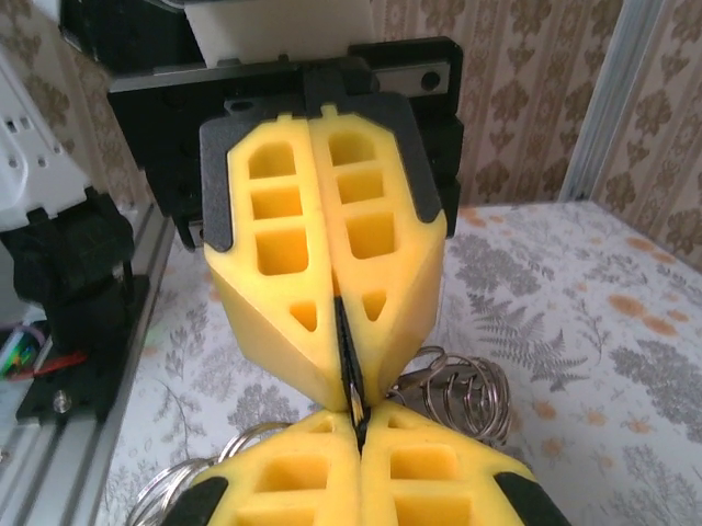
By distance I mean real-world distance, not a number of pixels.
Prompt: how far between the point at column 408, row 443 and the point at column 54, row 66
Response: It comes to 69.8 cm.

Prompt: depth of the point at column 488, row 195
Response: It's roughly 81.7 cm from the lens.

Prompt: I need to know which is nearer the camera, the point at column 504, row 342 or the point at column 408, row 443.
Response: Pretty sure it's the point at column 408, row 443.

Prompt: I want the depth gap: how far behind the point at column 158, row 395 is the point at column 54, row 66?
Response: 18.4 cm, approximately.

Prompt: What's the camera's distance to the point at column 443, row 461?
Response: Maybe 7.1 cm.

